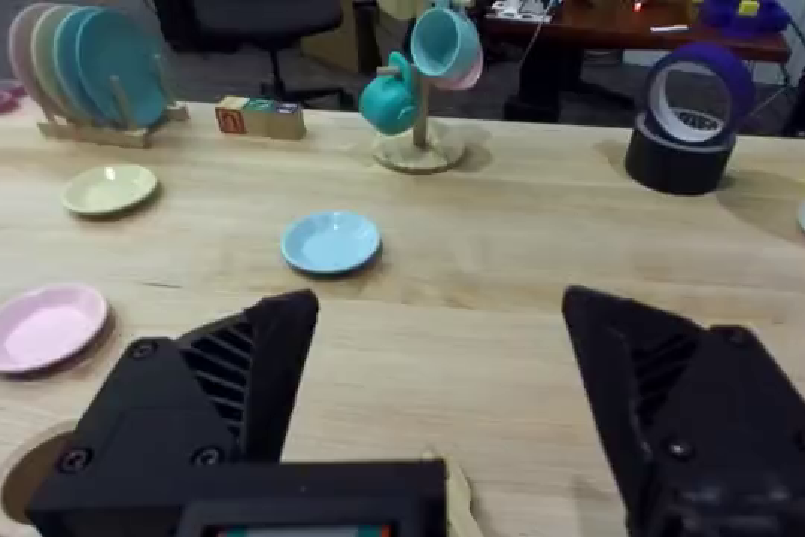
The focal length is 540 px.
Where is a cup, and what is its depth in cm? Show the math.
Location: (444, 42)
Endpoints: (411, 38), (479, 47)
Size in pixels = sqrt((479 - 411)**2 + (47 - 38)**2) = 69 px
True size ~ 6.1 cm
Distance = focal length * true size / size in pixels = 540 * 6.1 / 69 = 47.7 cm
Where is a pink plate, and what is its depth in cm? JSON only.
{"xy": [46, 322], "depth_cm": 37.4}
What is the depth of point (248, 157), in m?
0.56
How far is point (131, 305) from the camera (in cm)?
39.5
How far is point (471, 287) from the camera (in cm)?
41.7
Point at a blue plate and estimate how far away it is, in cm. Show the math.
Location: (331, 239)
Endpoints: (282, 243), (379, 243)
Size in pixels = 379 - 282 = 97 px
True size ~ 7.8 cm
Distance = focal length * true size / size in pixels = 540 * 7.8 / 97 = 43.4 cm
